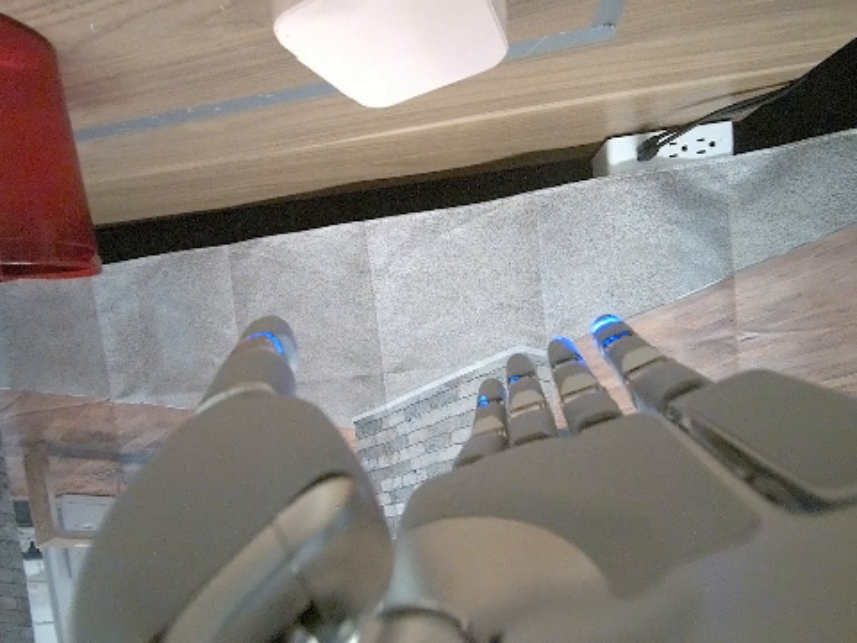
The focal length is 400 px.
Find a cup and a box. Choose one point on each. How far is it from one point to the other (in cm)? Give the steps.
Cup: pixel (2, 150), depth ≈ 21.9 cm
Box: pixel (391, 45), depth ≈ 19.6 cm
Offset across the image ≈ 22.1 cm
Depth offset = 21.9 - 19.6 = 2.3 cm
Total distance = √(offset across the image² + depth offset²) = √(22.1² + 2.3²) = 22.2 cm
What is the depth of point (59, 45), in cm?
24.9
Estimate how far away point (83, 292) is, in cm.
61.7
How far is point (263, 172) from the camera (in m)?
0.488
